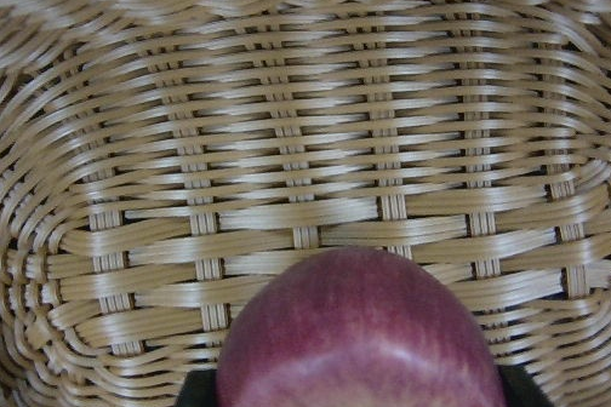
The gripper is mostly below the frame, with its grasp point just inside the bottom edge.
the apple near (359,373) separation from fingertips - 4.7 centimeters
